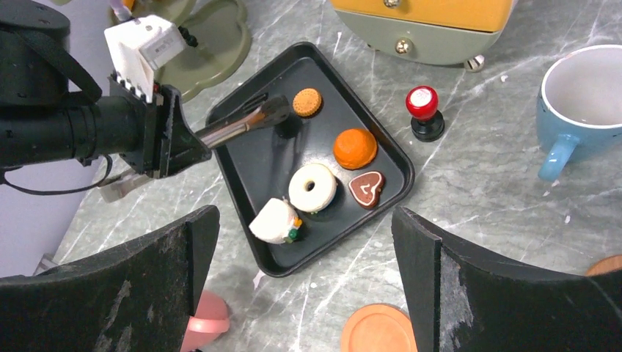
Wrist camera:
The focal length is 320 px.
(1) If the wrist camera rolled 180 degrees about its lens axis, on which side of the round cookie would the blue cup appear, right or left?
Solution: left
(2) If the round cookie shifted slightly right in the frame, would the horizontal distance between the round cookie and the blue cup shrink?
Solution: yes
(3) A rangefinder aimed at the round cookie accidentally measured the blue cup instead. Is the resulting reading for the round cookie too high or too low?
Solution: too low
